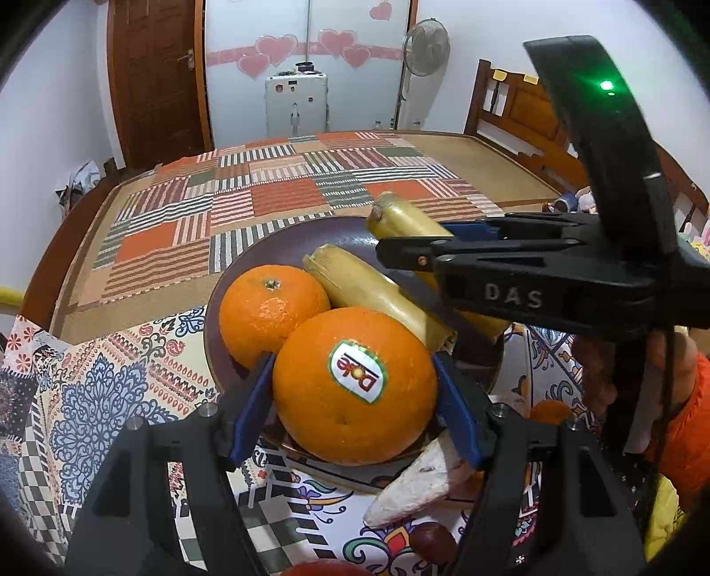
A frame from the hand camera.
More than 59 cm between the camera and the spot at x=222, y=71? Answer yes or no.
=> Yes.
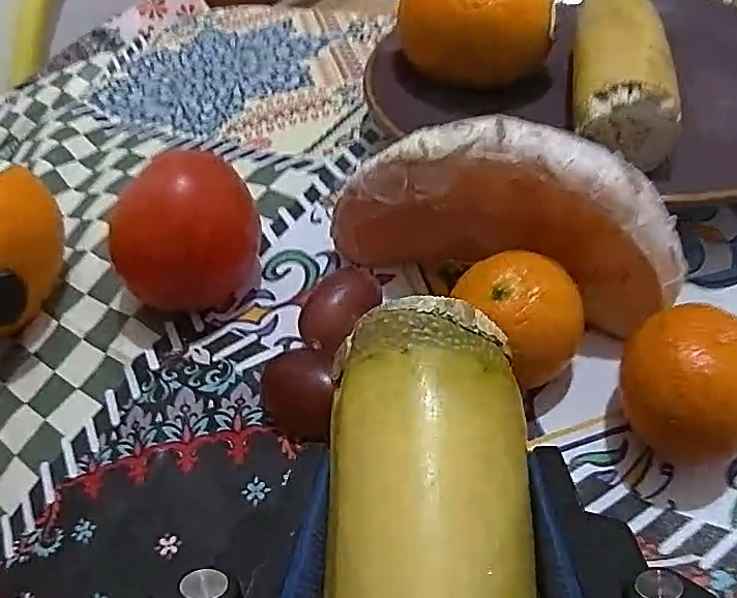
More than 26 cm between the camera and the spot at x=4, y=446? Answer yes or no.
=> No.
